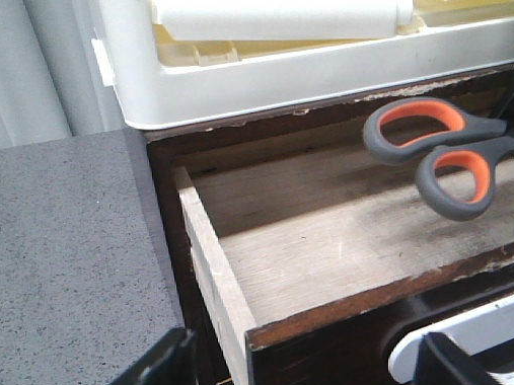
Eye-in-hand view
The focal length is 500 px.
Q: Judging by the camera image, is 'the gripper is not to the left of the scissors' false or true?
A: false
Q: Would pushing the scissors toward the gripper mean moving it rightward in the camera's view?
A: no
